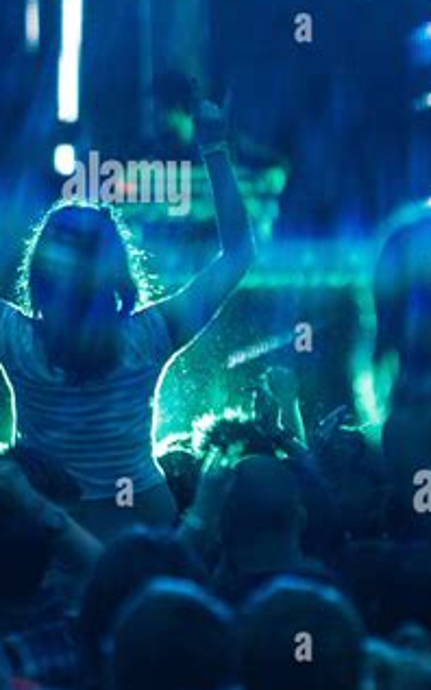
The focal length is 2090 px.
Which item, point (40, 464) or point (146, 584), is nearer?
point (146, 584)

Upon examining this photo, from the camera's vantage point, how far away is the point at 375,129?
8823 millimetres

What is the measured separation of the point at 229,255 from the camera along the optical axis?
4.37 metres

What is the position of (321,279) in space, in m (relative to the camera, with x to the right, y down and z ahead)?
(0.42, -0.26, 8.28)

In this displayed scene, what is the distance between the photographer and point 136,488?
4346 millimetres

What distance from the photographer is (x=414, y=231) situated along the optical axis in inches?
141

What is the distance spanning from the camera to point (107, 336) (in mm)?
4308

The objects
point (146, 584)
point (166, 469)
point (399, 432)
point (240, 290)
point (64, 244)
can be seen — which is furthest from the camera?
point (240, 290)

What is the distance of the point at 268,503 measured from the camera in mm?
3517

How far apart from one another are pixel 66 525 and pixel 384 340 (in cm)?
65

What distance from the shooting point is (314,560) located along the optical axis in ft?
12.9

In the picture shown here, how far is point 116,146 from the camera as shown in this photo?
7652 mm

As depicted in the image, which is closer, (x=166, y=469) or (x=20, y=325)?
(x=20, y=325)

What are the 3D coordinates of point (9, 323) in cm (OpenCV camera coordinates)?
(-44, -5, 443)

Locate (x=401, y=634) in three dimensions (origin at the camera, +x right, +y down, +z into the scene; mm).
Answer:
(291, 453, 3310)

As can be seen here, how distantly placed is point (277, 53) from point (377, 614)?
18.3ft

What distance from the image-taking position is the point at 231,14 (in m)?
8.85

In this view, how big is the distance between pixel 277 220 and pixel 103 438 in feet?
13.9

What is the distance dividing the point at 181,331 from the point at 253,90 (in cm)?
448

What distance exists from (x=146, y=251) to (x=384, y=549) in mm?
3664

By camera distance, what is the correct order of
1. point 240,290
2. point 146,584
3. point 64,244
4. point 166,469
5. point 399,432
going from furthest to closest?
point 240,290, point 166,469, point 64,244, point 399,432, point 146,584

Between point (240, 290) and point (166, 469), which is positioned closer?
point (166, 469)

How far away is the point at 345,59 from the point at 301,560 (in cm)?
543
